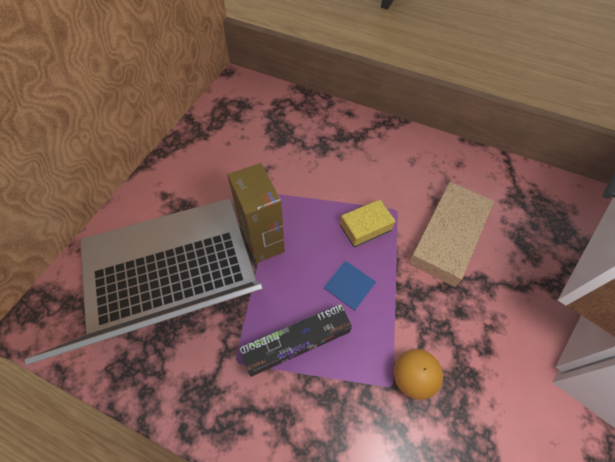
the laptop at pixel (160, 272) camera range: 723 millimetres
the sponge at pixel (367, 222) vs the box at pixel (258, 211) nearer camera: The box
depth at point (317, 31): 2305 millimetres
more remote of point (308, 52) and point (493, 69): Point (493, 69)
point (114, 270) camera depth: 723 millimetres
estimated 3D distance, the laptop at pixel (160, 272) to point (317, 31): 2073 millimetres
